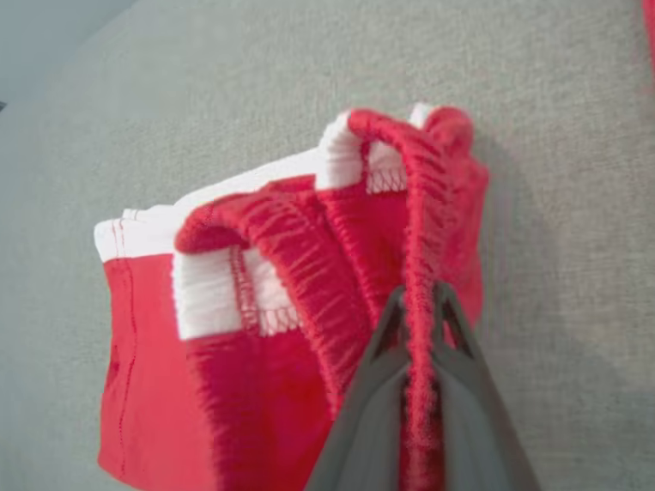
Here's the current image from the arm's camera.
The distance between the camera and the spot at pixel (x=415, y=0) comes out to 18.9 cm.
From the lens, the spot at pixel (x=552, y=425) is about 13.5 cm away.
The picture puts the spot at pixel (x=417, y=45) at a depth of 18.5 cm.
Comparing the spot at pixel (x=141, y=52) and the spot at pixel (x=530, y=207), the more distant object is the spot at pixel (x=141, y=52).
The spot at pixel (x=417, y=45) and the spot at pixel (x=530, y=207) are 9.1 cm apart.
